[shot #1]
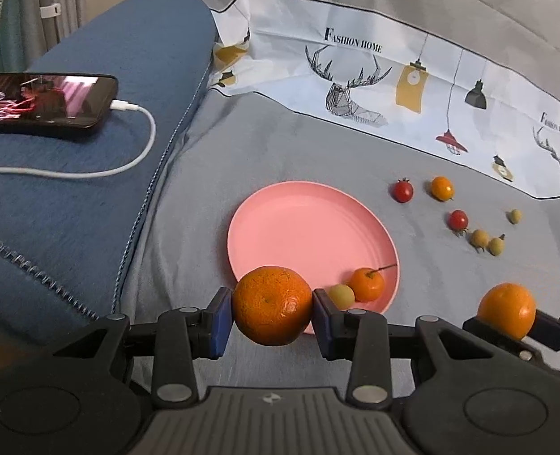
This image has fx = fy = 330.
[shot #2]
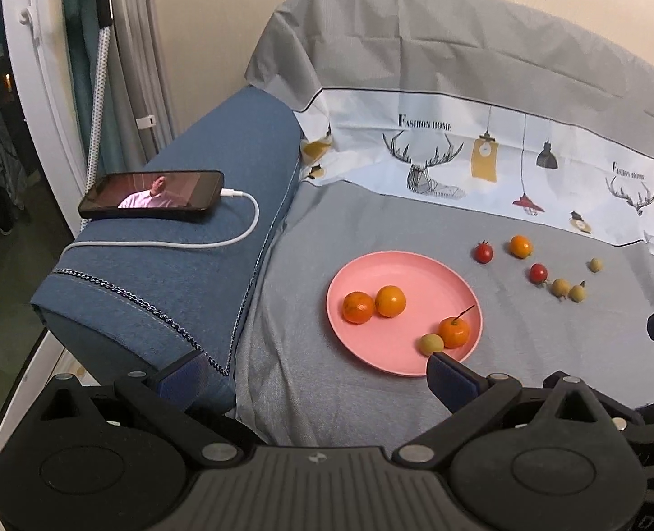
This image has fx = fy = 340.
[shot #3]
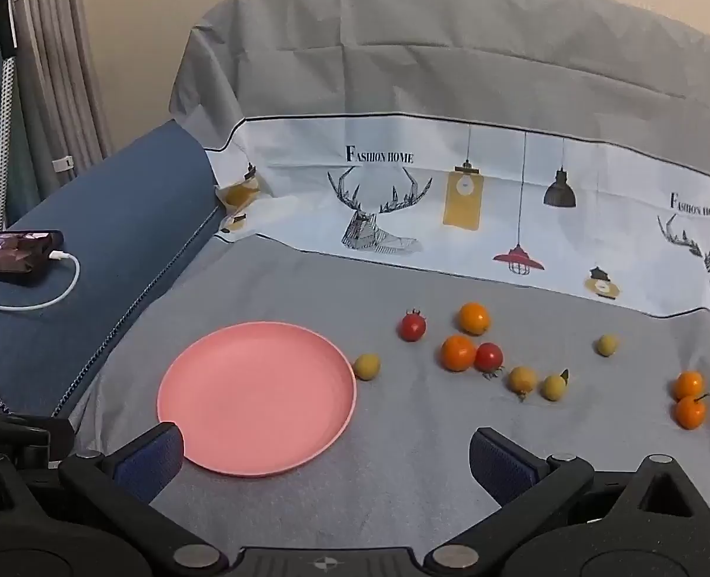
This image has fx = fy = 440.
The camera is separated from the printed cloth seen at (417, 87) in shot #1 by 25.0 inches.
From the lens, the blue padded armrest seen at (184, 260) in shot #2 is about 11.3 inches away.
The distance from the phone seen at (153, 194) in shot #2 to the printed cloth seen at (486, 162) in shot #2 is 27.0 inches.
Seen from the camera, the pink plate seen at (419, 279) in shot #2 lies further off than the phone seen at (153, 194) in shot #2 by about 5.8 inches.
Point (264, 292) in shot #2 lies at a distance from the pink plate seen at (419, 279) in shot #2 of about 8.4 inches.
